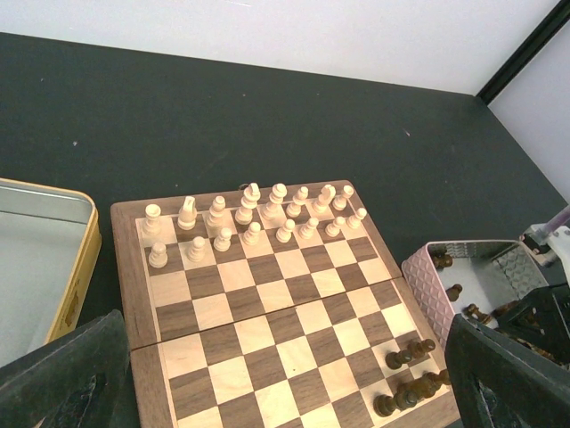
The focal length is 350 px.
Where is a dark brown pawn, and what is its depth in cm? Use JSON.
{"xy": [394, 358], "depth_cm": 32.4}
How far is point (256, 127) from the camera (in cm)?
50.1
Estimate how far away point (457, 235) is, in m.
0.508
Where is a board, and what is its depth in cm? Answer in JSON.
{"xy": [299, 366], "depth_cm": 30.4}
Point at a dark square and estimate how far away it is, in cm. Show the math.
Location: (307, 385)
Edge pixels: (294, 397), (325, 385)
Size in the image = √((325 - 294)² + (397 - 385)²) = 33 px
Physical size ≈ 2.9 cm
Depth = focal length × physical size / size in the image = 350 × 2.9 / 33 = 30.8 cm
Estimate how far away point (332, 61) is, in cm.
65.7
